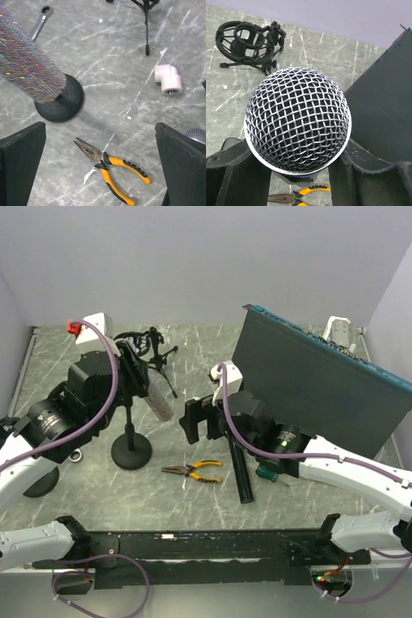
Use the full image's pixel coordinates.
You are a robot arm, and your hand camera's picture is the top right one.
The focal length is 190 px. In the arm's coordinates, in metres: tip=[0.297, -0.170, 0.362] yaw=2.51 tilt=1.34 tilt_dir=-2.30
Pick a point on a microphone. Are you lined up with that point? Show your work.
Microphone: pixel (297, 120)
Going straight down, the gripper lands at: (302, 125)
Error right in the picture ≈ -0.023 m
Error up in the picture ≈ -0.017 m (as if seen from straight overhead; perspective puts the point's pixel above the landing spot)
Picture right, in the arm's axes = (cos(yaw), sin(yaw)) = (cos(2.51), sin(2.51)) = (-0.807, 0.590)
Picture up, in the arm's axes = (-sin(yaw), cos(yaw)) = (-0.590, -0.807)
Move = error right · picture right + error up · picture up = -0.023 · (-0.807, 0.590) + (-0.017) · (-0.590, -0.807) = (0.029, 0.000) m
Target = tip + move = (0.297, -0.170) + (0.029, 0.000) = (0.326, -0.170) m
Length of the move = √(0.029² + 0.000²) = 0.029 m
Lined up (within 0.02 m)? 0.029 ≥ 0.02, so no
